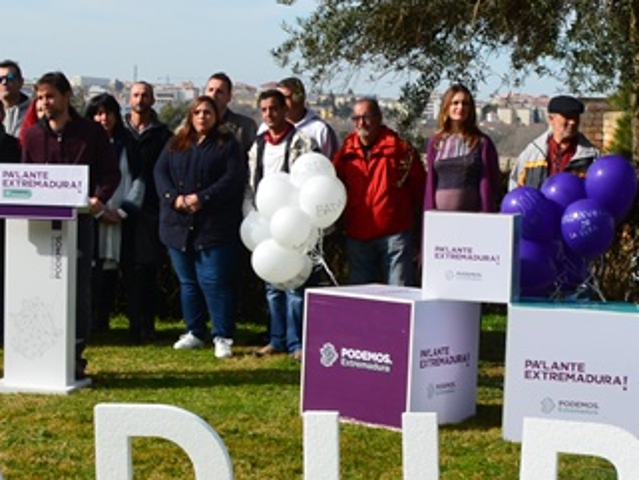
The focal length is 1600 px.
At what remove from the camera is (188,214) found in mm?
11854

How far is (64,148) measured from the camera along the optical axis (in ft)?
38.6

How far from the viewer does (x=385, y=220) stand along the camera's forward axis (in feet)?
37.3

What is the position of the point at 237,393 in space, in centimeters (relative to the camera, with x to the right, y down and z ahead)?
(-52, 98, 1024)

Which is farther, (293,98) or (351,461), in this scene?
(293,98)

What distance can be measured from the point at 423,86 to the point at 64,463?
16.8ft

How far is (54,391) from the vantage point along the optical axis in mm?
10156

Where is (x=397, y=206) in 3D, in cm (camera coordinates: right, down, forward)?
(51, -23, 1136)

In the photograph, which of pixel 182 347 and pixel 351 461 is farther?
pixel 182 347

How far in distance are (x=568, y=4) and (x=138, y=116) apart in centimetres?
355

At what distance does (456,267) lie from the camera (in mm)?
9308

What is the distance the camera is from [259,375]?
10982mm

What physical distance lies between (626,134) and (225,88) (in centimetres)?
1494

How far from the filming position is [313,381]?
9.40 metres

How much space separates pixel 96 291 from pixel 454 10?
12.4 feet

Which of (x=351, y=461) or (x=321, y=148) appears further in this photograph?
(x=321, y=148)

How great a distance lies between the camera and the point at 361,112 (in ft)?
37.7

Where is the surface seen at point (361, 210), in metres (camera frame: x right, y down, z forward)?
(0.27, -0.21, 11.42)

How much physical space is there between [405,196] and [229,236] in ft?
4.42

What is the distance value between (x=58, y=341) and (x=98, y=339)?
2.63 metres

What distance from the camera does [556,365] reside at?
8.84 m
